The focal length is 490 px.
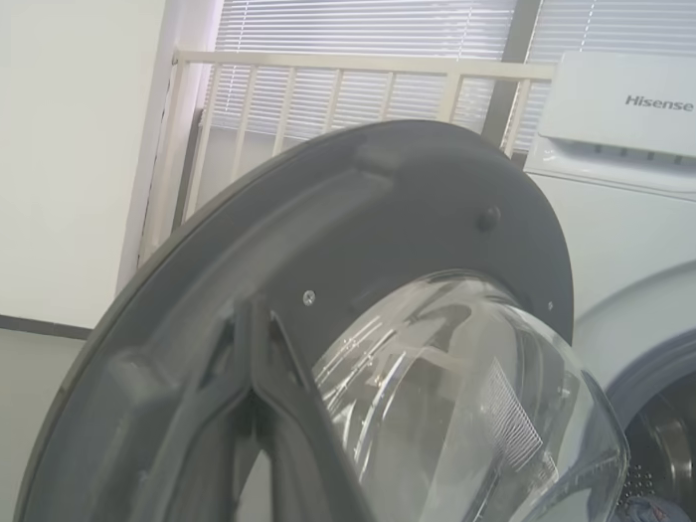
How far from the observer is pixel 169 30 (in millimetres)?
1451

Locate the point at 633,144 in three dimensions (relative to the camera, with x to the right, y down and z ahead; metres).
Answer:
(0.271, -0.111, 0.503)

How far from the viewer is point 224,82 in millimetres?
1778

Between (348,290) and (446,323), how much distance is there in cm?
5.9

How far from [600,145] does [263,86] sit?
1471mm

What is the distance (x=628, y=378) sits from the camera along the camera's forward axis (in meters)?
0.521

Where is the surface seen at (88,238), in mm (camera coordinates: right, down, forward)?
(-832, -73, 1456)

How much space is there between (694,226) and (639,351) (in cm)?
12.9

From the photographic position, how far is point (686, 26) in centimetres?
153.1

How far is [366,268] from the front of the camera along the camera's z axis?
0.230 metres

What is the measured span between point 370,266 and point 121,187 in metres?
1.442

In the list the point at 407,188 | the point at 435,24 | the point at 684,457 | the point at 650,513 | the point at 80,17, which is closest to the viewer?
the point at 407,188

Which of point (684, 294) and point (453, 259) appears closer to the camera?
point (453, 259)

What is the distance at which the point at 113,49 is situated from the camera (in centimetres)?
136.0

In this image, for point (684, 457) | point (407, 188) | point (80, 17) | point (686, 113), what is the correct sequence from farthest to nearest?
point (80, 17), point (684, 457), point (686, 113), point (407, 188)

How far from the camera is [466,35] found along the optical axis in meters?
1.766

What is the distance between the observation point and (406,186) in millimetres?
242

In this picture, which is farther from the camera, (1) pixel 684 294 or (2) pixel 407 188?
(1) pixel 684 294

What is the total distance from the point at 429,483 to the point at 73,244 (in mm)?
1533

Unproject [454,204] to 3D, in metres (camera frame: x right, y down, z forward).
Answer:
(0.057, -0.030, 0.274)

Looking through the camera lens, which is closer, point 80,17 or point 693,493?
point 693,493

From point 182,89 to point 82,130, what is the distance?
1.608 feet

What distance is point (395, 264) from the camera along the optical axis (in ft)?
0.804
